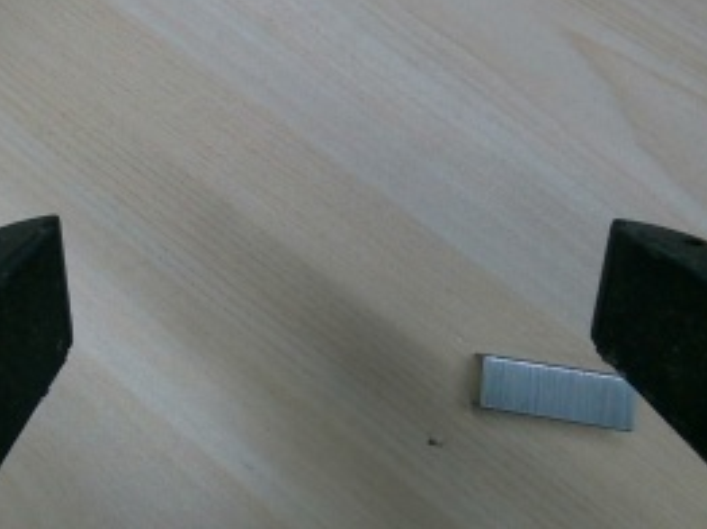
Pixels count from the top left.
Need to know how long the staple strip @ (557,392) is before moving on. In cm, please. 3.7 centimeters
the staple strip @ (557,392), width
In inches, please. 0.5 inches
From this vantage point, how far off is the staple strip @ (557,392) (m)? 0.137 meters
